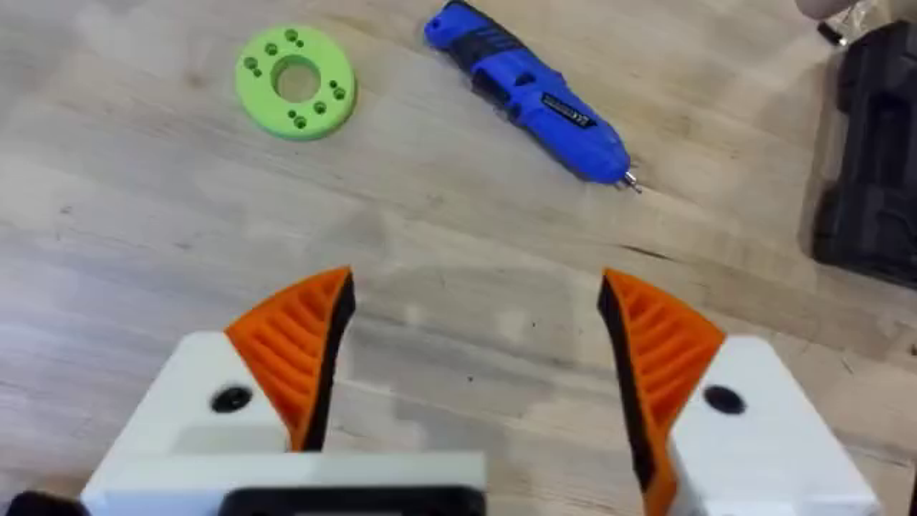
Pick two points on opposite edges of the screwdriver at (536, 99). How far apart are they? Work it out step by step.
Real size ≈ 5.7 cm
Opposite edges: (515, 123), (560, 73)
Apparent size = √((560 − 515)² + (123 − 73)²) = 67 px
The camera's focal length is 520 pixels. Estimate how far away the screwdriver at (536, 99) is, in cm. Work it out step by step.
Distance = focal length × real size ÷ apparent size = 520 × 5.7 ÷ 67 = 44.2 cm
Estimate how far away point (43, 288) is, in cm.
40.3
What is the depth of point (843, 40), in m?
0.56
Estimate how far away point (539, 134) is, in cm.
45.6
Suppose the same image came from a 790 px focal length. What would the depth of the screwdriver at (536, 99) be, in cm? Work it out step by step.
Distance = focal length × real size ÷ apparent size = 790 × 5.7 ÷ 67 = 67.2 cm
